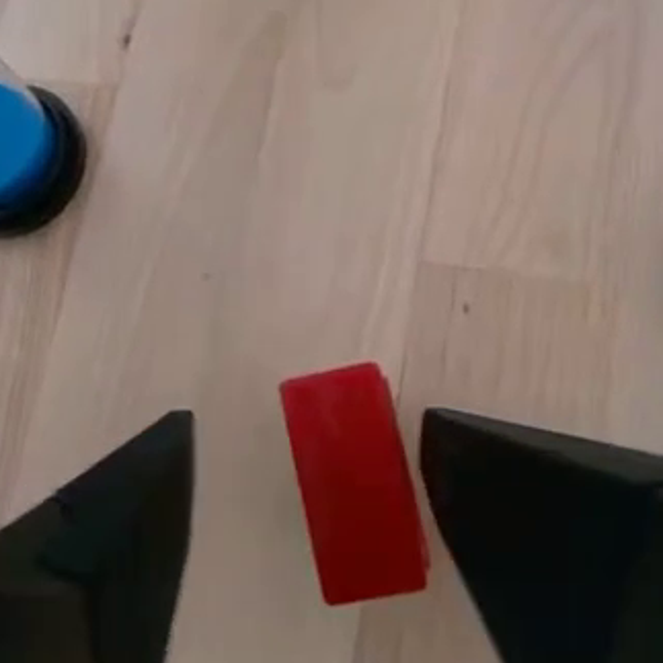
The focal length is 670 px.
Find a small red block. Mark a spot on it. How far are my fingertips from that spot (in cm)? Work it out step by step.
Where the fingertips would meet: at (318, 441), depth ~ 10.9 cm
Small red block: at (354, 481), depth ~ 10.1 cm
Ahead = object depth - fingertip depth = 10.1 - 10.9 = -0.8 cm
Right of the fingertips ~ 0.5 cm
Down from the fingertips ~ 0.5 cm
Total distance = sqrt(ahead**2 + right**2 + down**2) = sqrt((-0.8)**2 + 0.5**2 + 0.5**2) = 1.1 cm
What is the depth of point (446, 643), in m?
0.149
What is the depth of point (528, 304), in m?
0.161
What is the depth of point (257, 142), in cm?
18.5
